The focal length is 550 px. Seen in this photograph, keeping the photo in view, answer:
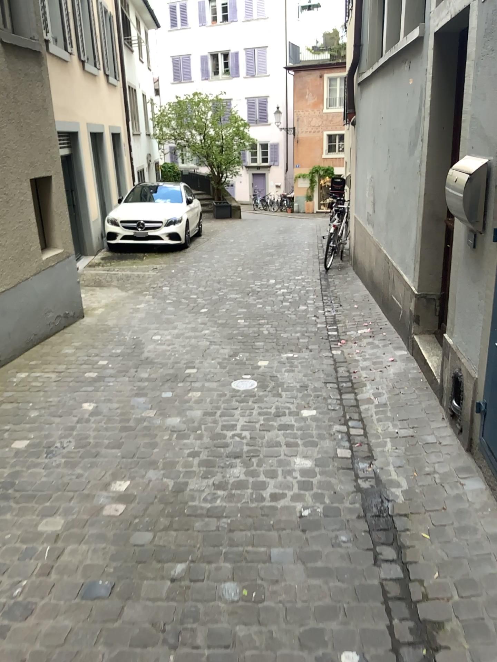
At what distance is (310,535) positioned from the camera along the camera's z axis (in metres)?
2.37

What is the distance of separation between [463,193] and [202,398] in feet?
6.88

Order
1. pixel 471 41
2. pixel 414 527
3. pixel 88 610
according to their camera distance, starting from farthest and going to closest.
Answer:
pixel 471 41, pixel 414 527, pixel 88 610

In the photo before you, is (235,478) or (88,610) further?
(235,478)

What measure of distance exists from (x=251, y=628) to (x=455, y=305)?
205 centimetres

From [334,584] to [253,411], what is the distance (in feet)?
5.18

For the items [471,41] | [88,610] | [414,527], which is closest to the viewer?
[88,610]

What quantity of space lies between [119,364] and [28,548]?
87.1 inches

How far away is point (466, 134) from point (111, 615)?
2669 millimetres

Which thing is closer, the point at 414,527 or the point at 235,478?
the point at 414,527

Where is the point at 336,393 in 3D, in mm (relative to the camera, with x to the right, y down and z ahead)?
(617, 481, 3830)

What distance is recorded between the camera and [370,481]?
2758mm

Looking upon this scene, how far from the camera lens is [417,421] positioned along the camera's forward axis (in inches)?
129

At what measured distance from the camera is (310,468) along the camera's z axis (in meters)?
2.90

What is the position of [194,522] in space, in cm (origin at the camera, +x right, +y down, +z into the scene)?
(-24, 89, 248)

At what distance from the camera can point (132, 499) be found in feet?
8.74

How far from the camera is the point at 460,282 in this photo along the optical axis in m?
3.05

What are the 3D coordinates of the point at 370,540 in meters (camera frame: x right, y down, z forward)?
(0.51, 0.91, 2.32)

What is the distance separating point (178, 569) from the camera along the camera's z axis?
219cm

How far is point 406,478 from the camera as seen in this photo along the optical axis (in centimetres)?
273

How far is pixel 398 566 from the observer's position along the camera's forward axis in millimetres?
2158

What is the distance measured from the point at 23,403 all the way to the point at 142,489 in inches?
56.7
